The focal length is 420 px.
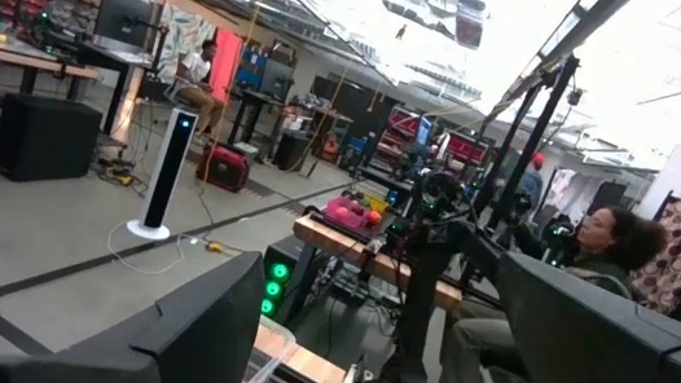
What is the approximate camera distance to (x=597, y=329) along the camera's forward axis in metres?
0.069

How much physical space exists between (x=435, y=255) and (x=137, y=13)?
4.095 m

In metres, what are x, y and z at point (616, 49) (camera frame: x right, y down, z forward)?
(2.819, -1.445, 4.213)

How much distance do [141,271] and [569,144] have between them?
4869mm

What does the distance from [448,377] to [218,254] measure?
193.3 cm

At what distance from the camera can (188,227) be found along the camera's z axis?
135.16 inches

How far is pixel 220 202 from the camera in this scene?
4244 mm

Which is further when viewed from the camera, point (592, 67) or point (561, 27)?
point (592, 67)

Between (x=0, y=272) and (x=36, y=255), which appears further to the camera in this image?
(x=36, y=255)

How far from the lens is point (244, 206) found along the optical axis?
4372 millimetres

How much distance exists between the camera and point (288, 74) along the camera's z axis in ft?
18.420

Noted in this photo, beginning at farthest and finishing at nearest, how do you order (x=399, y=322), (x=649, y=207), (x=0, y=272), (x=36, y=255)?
(x=649, y=207), (x=36, y=255), (x=0, y=272), (x=399, y=322)

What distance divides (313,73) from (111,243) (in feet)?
12.693

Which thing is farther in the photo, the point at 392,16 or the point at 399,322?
the point at 392,16

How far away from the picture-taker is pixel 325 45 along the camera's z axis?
5709 millimetres

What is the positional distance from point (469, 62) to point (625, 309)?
18.705 ft

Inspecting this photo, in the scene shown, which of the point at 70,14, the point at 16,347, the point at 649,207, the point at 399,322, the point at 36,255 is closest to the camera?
the point at 399,322

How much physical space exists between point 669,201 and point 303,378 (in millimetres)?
4668

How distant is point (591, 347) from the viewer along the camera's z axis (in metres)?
0.071

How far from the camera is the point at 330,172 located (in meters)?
6.344

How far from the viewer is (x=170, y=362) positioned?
0.061m

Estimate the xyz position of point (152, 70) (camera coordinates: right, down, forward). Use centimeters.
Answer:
(-179.5, -115.3, 403.4)

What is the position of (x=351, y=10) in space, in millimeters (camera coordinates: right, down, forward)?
(145, -2361, 5518)
